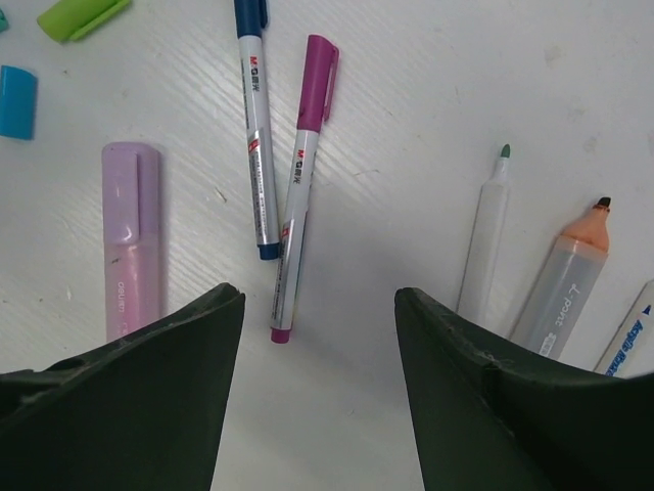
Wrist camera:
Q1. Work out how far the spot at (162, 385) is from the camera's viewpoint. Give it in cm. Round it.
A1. 8 cm.

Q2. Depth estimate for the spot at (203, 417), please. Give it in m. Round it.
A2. 0.10 m.

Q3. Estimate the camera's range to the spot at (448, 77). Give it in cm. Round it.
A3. 19 cm.

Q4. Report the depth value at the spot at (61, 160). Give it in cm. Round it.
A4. 19 cm.

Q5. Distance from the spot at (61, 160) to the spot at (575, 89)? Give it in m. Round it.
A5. 0.24 m.

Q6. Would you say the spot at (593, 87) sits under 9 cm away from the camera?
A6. Nope.

